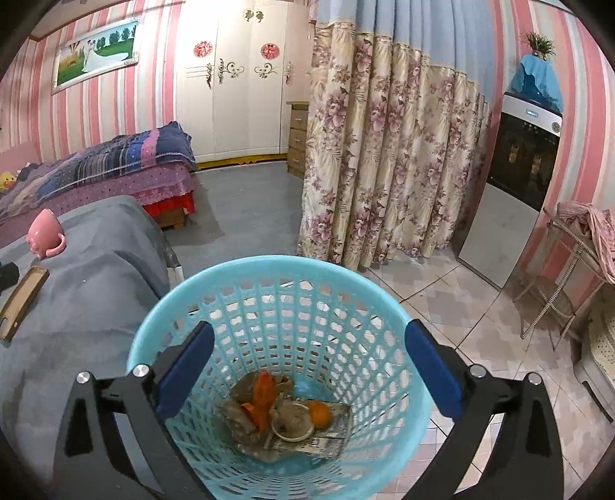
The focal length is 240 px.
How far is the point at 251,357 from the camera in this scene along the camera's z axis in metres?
0.317

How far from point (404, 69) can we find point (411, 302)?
89.6cm

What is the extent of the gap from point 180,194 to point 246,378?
3.456 feet

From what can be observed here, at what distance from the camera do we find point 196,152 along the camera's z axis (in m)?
2.199

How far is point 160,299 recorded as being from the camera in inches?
11.78

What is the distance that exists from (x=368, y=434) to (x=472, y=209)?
1.448 m

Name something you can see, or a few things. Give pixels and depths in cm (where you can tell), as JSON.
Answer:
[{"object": "orange", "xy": [321, 414], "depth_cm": 26.7}, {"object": "blue basket", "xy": [269, 269], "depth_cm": 26.6}, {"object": "tiled floor", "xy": [461, 308], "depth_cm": 89.3}, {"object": "grey cloth", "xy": [88, 300]}]

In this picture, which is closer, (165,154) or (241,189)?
(165,154)

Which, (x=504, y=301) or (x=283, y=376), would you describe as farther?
(x=504, y=301)

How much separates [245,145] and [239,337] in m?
2.612

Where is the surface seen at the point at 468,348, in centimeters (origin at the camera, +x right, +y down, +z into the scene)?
(62.3, 37.2, 71.1)

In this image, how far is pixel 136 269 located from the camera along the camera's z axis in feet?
0.864

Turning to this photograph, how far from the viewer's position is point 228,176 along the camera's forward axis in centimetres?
215.0

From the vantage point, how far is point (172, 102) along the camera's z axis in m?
2.158

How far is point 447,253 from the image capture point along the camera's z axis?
1.275 meters

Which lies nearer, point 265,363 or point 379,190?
point 265,363

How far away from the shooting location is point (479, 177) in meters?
1.174

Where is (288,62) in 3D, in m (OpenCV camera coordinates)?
(-0.223, -2.200, 2.082)
